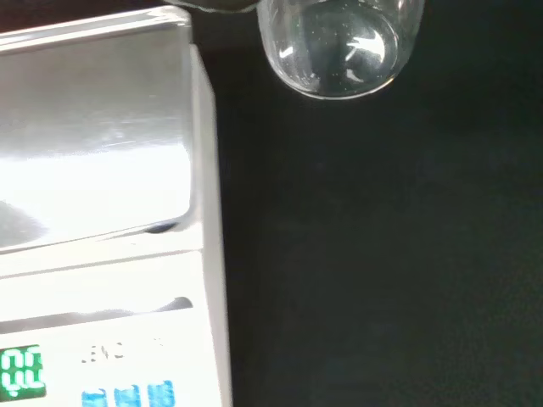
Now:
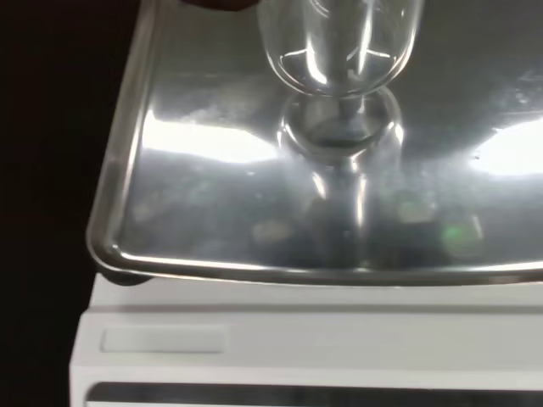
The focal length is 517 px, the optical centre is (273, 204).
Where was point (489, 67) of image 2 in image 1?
[110, 114]
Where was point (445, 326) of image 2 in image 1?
[63, 278]
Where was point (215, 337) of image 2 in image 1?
out of view
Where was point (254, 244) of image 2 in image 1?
out of view
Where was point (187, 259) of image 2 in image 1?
out of view
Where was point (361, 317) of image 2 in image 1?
[15, 280]
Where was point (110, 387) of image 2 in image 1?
out of view
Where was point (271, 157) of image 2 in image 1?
out of view
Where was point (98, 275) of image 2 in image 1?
out of view
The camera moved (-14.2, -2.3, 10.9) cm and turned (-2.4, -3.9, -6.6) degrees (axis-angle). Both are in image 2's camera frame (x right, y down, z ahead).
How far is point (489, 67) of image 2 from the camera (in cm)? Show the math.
Same point in image 1: (110, 114)
Lens distortion: small
Without the rotation = (110, 114) rotated by (2.4, 3.9, 6.6) degrees = (159, 77)
Parallax in x = 159 − 489 = -330 px
Pixels from centre = 159 − 273 = -114 px
Depth = (focal length × move right − pixels from centre × move ahead) / parallax = (517 × (-14.2) − (-114) × 10.9) / (-330) = (-7341.4 − (-1242.6)) / (-330) = -6098.8 / (-330) = 18.5 cm
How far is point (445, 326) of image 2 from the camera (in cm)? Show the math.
Same point in image 1: (63, 278)
Lens distortion: small
Without the rotation = (63, 278) rotated by (2.4, 3.9, 6.6) degrees = (98, 233)
Parallax in x = 98 − 445 = -347 px
Pixels from centre = 98 − 273 = -175 px
Depth = (focal length × move right − pixels from centre × move ahead) / parallax = (517 × (-14.2) − (-175) × 10.9) / (-347) = (-7341.4 − (-1907.5)) / (-347) = -5433.9 / (-347) = 15.7 cm
